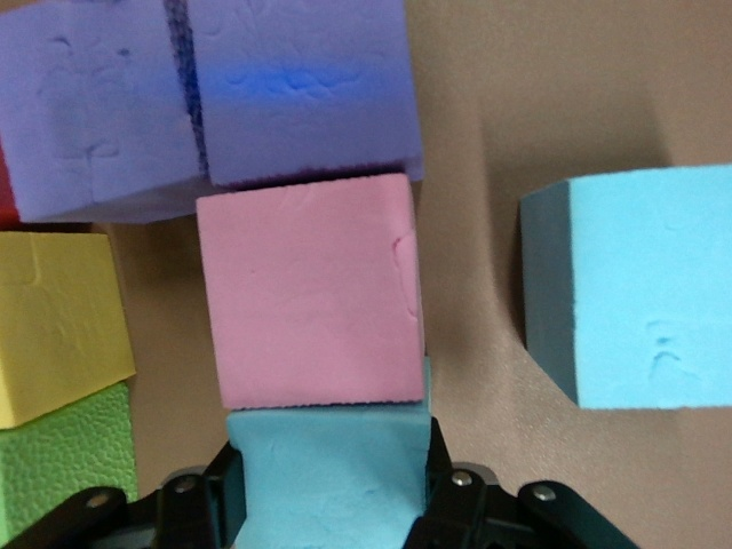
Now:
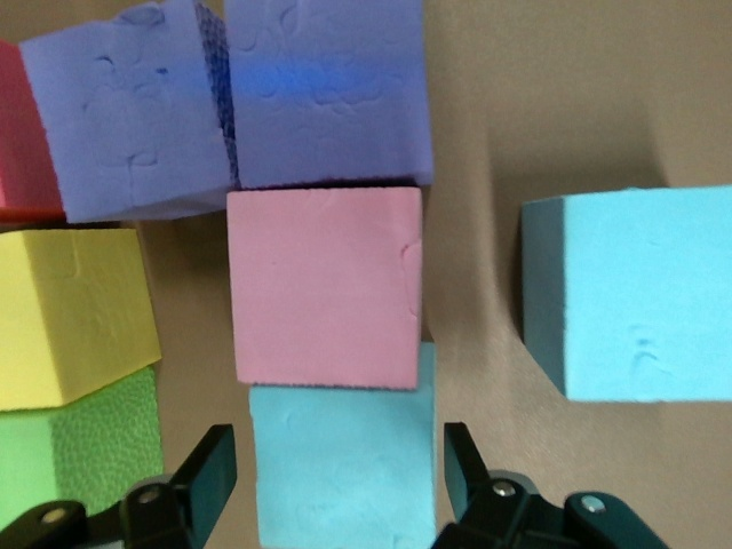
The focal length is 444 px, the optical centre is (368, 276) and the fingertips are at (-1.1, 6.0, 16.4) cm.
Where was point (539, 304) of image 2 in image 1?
[543, 303]
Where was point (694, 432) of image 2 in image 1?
[718, 443]
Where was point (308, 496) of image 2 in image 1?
[293, 537]
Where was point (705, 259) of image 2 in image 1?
[729, 245]
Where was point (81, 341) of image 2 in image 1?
[40, 354]
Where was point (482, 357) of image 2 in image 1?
[481, 365]
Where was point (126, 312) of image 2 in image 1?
[94, 323]
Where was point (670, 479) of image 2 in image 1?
[692, 496]
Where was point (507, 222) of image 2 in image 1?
[504, 218]
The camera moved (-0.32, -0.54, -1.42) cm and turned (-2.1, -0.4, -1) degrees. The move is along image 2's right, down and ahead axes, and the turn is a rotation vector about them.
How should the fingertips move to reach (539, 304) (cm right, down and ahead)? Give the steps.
In image 1: (543, 303)
Lens distortion: small
Corrected for the turn = (543, 303) rotated by (2.1, 0.4, 1) degrees = (546, 290)
Disparity in y = 290 - 304 = -14 px
Pixels from centre = 290 - 276 = 14 px
Depth = (focal length × move down - pixels from centre × move ahead) / disparity = (444 × (-0.54) - 14 × (-1.42)) / (-14) = (-239.76 - (-19.88)) / (-14) = -219.88 / (-14) = 15.7 cm
Right of the camera = (x - centre x) × depth / focal length = (539 - 368) × 15.7 / 444 = 6.0 cm
Down from the camera = (y - centre y) × depth / focal length = (304 - 276) × 15.7 / 444 = 1.0 cm
Offset = (right, down, depth) - fingertips = (6.0, 1.0, 15.7) - (-1.1, 6.0, 16.4) = (7.1, -5.0, -0.7) cm
Between the fingers? no
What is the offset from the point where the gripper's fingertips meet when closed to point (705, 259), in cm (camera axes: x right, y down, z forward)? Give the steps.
In image 1: (729, 245)
Lens distortion: small
Corrected for the turn = (729, 245) rotated by (2.1, 0.4, 1) degrees = (736, 235)
Disparity in x = 736 - 705 = 31 px
Pixels from centre = 736 - 368 = 368 px
Depth = (focal length × move right - pixels from centre × move ahead) / disparity = (444 × (-0.32) - 368 × (-1.42)) / 31 = (-142.08 - (-522.56)) / 31 = 380.48 / 31 = 12.3 cm
Right of the camera ≈ 9.5 cm
Down from the camera ≈ -0.5 cm
Offset = (right, down, depth) - fingertips = (9.5, -0.5, 12.3) - (-1.1, 6.0, 16.4) = (10.6, -6.5, -4.1) cm
Between the fingers? no
